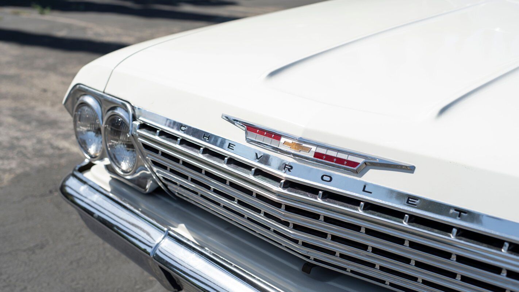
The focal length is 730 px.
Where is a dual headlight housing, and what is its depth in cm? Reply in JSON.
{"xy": [108, 135], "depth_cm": 174.3}
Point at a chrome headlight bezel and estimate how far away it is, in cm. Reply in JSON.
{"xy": [104, 112], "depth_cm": 173.5}
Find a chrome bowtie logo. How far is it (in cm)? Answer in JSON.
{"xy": [312, 149], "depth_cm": 140.2}
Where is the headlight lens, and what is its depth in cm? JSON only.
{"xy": [120, 143], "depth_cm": 175.1}
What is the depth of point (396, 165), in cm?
133.9
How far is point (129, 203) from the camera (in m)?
1.74
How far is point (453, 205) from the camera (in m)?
1.30
